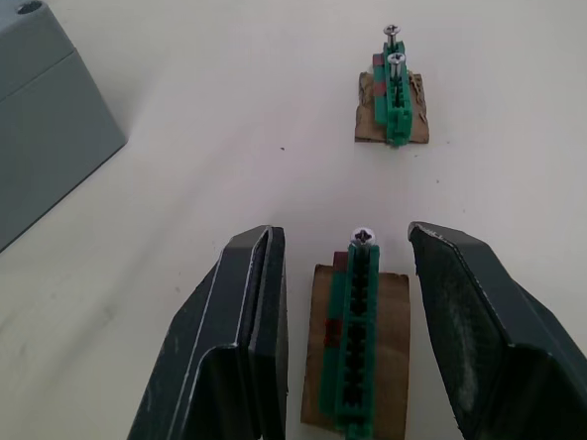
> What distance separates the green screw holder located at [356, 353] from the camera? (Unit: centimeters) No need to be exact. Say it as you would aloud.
nine centimetres
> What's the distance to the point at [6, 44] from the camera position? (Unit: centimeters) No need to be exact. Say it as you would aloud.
eleven centimetres
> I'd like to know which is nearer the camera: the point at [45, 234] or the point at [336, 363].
the point at [336, 363]
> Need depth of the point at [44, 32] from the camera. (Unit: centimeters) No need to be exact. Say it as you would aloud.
eleven centimetres
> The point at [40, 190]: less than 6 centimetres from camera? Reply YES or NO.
NO
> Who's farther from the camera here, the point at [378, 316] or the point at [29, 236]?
the point at [29, 236]
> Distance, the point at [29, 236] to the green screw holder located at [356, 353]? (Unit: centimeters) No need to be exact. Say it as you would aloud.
eleven centimetres
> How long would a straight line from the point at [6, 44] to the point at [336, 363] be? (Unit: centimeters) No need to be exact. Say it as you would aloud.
twelve centimetres
